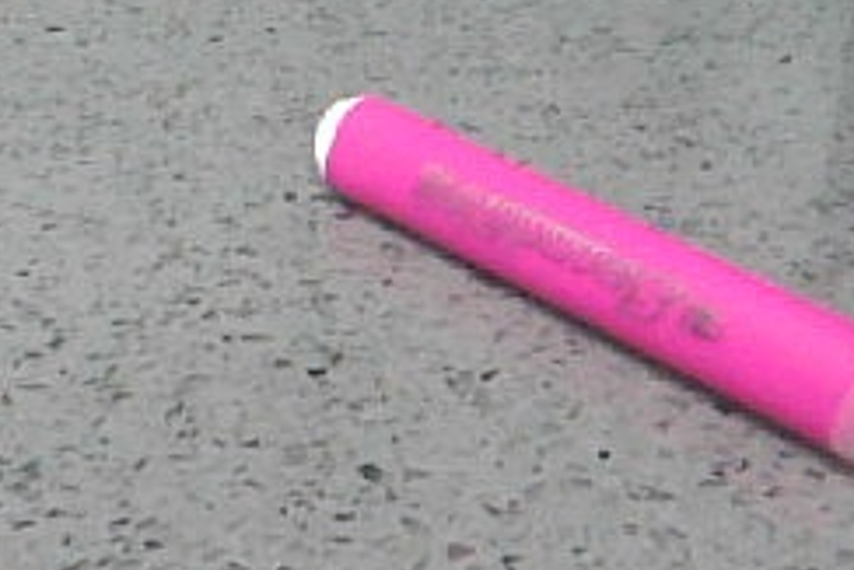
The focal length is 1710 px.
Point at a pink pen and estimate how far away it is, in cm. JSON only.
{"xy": [726, 330], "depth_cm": 21.1}
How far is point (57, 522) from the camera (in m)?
0.20
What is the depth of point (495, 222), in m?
0.23
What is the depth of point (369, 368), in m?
0.22
